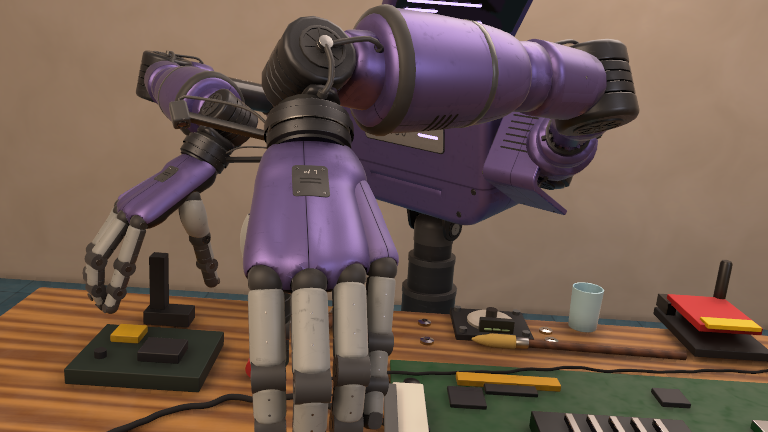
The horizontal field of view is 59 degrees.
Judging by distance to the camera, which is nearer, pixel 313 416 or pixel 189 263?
pixel 313 416

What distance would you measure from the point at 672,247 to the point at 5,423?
3.219m

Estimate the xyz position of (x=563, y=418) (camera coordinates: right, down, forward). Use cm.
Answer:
(27.5, 31.0, 104.9)

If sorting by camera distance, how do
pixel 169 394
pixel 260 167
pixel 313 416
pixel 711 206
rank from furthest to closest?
pixel 711 206
pixel 169 394
pixel 260 167
pixel 313 416

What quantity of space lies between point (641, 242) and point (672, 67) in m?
0.876

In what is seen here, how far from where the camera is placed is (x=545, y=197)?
1.404 meters

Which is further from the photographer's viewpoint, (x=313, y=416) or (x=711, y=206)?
(x=711, y=206)

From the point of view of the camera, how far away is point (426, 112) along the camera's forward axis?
0.753m

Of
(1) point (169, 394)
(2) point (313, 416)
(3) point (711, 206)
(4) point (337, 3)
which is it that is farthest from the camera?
(3) point (711, 206)

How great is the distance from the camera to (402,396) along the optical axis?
107.4 centimetres

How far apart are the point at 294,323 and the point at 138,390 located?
68.2 cm

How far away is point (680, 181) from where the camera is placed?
3409 mm

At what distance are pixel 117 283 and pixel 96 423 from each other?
9.35 inches

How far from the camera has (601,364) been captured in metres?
1.331

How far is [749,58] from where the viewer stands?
325.5 cm

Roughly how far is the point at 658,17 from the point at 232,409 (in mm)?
2894

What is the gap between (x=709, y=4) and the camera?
319.2 centimetres

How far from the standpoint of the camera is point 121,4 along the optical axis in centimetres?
319.5

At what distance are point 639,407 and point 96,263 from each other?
37.20 inches

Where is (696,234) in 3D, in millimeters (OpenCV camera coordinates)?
(1589, 94, 3479)

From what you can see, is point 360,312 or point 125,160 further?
point 125,160

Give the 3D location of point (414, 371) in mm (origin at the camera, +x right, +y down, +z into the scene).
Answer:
(54, 277, 1221)

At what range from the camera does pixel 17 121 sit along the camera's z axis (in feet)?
10.944
